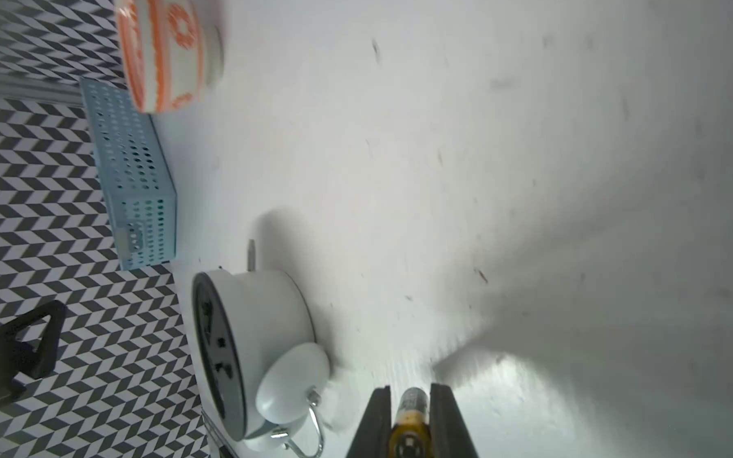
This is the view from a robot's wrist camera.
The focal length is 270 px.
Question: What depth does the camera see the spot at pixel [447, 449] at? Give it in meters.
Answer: 0.060 metres

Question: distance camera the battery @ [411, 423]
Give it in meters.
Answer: 0.070 metres

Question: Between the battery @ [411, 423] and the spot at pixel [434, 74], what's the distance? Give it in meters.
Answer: 0.106 metres

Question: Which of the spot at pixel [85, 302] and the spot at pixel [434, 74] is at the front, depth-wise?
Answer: The spot at pixel [434, 74]

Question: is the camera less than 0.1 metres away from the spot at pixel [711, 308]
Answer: Yep

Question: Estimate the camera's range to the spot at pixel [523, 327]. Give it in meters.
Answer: 0.088 metres

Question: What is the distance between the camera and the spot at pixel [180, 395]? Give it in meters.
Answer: 0.682 metres

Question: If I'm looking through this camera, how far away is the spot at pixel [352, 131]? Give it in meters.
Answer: 0.138 metres

